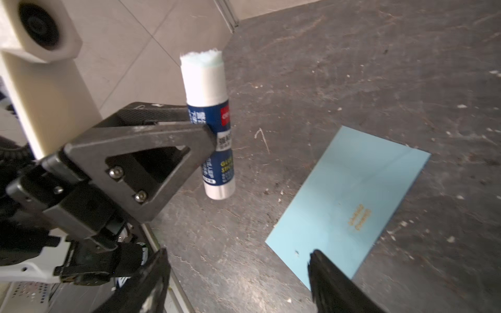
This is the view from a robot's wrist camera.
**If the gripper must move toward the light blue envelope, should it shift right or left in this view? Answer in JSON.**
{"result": "right"}

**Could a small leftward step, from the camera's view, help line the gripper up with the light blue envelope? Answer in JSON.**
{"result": "no"}

